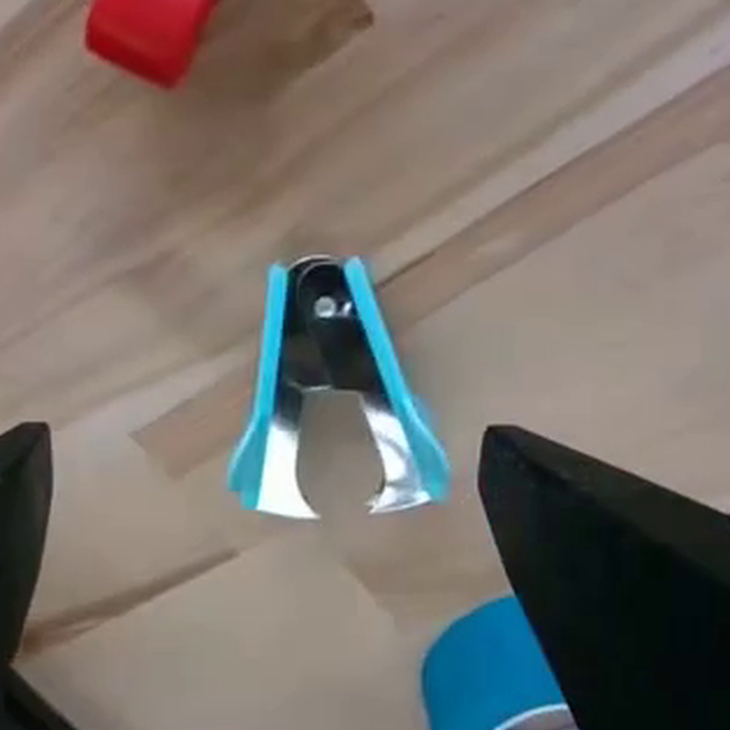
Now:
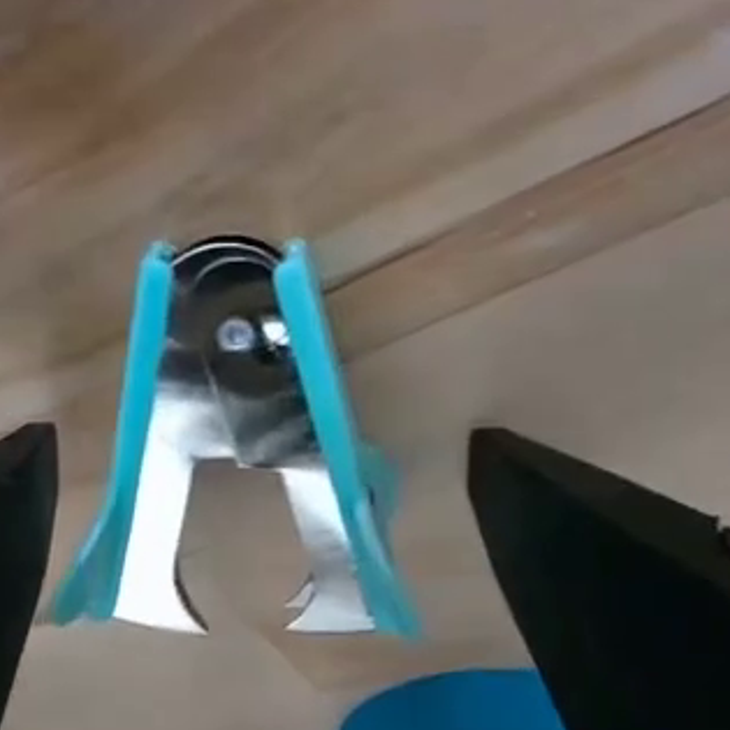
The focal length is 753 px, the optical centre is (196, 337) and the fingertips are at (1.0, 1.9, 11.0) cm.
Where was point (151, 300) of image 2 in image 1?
[277, 290]
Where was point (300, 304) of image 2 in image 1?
[363, 296]
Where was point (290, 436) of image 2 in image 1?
[365, 373]
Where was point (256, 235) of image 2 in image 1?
[334, 253]
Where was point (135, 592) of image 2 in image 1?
[270, 491]
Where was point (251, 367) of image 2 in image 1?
[335, 328]
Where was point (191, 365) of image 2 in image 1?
[300, 330]
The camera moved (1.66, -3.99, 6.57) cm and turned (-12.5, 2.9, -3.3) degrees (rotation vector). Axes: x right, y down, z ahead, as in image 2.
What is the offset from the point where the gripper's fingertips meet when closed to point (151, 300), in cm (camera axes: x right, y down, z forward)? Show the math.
Match in image 1: (277, 290)
Lens distortion: small
Corrected for the turn = (277, 290) rotated by (12.5, -2.9, 3.3) degrees = (248, 125)
Parallax in y = 125 − 300 = -175 px
Pixels from centre = 125 − 337 = -212 px
Depth = (focal length × move down − pixels from centre × move ahead) ÷ parallax = (753 × (-3.99) − (-212) × 6.57) ÷ (-175) = (-3004.47 − (-1392.84)) ÷ (-175) = -1611.63 ÷ (-175) = 9.2 cm
Right of the camera = (x − centre x) × depth ÷ focal length = (151 − 196) × 9.2 ÷ 753 = -0.5 cm
Down from the camera = (y − centre y) × depth ÷ focal length = (300 − 337) × 9.2 ÷ 753 = -0.5 cm
Offset = (right, down, depth) − fingertips = (-0.5, -0.5, 9.2) − (1.0, 1.9, 11.0) = (-1.5, -2.4, -1.8) cm
Would closing now pinch that exact spot? no
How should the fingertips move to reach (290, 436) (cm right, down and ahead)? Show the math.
Match in image 1: (365, 373)
Lens distortion: small
Corrected for the turn = (365, 373) rotated by (12.5, -2.9, 3.3) degrees = (329, 217)
Parallax in y = 217 − 436 = -219 px
Pixels from centre = 217 − 337 = -120 px
Depth = (focal length × move down − pixels from centre × move ahead) ÷ parallax = (753 × (-3.99) − (-120) × 6.57) ÷ (-219) = (-3004.47 − (-788.4)) ÷ (-219) = -2216.07 ÷ (-219) = 10.1 cm
Right of the camera = (x − centre x) × depth ÷ focal length = (290 − 196) × 10.1 ÷ 753 = 1.3 cm
Down from the camera = (y − centre y) × depth ÷ focal length = (436 − 337) × 10.1 ÷ 753 = 1.3 cm
Offset = (right, down, depth) − fingertips = (1.3, 1.3, 10.1) − (1.0, 1.9, 11.0) = (0.3, -0.6, -0.9) cm
Would closing now pinch that exact spot? yes
